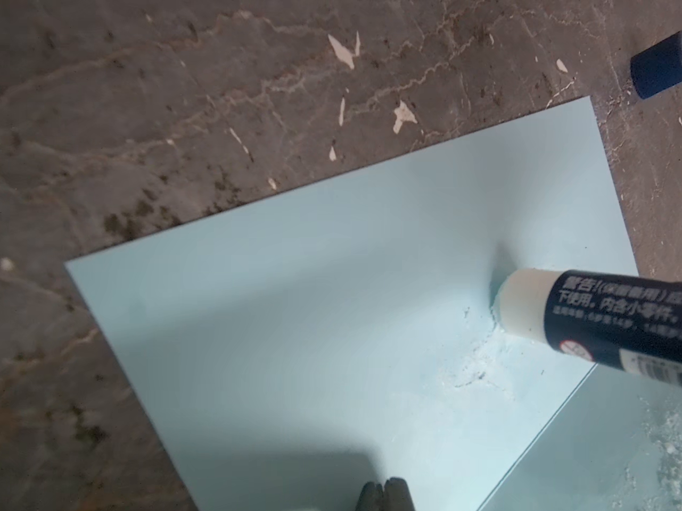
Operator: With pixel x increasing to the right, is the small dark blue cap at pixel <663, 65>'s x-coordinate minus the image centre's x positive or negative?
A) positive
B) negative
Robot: A) positive
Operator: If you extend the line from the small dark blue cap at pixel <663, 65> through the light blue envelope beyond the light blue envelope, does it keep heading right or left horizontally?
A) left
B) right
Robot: A) left
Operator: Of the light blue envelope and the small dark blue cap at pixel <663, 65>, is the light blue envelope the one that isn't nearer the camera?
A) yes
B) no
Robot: B) no
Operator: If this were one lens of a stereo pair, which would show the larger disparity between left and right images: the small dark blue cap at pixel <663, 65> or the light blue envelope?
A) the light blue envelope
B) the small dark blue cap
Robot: A) the light blue envelope
